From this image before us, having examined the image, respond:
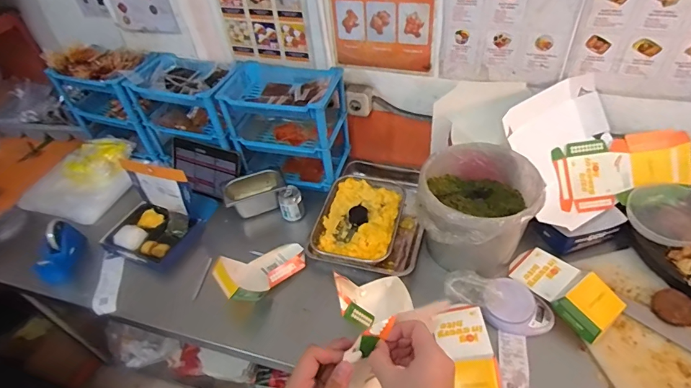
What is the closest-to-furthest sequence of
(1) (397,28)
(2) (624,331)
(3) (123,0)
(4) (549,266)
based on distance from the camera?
1. (2) (624,331)
2. (4) (549,266)
3. (1) (397,28)
4. (3) (123,0)

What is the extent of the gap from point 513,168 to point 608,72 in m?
0.32

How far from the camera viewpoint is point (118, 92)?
120.3 cm

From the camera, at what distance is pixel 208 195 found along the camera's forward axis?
1.28 m

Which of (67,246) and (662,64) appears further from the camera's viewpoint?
(67,246)

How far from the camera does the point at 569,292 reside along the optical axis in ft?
2.79

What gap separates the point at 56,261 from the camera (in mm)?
1062

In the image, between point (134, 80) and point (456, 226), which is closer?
point (456, 226)

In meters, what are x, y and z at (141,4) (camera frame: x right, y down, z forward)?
(-0.605, -0.561, 1.185)

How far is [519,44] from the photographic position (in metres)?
0.98

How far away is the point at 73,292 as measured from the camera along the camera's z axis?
3.440 feet

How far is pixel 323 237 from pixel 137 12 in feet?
2.91

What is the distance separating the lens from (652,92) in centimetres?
94.0

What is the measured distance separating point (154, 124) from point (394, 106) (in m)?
0.76

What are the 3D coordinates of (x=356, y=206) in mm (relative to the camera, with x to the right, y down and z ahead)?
(32, 34, 1131)

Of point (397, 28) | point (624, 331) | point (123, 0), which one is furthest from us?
point (123, 0)

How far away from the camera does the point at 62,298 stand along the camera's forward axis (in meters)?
1.04

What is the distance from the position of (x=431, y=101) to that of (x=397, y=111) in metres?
0.11

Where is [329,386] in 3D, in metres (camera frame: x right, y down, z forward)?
(-0.018, 0.209, 0.435)

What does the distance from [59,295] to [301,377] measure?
916mm

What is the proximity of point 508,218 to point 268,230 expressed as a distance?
67.4 centimetres

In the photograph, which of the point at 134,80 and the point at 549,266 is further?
the point at 134,80

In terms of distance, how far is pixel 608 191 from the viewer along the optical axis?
1.01 metres
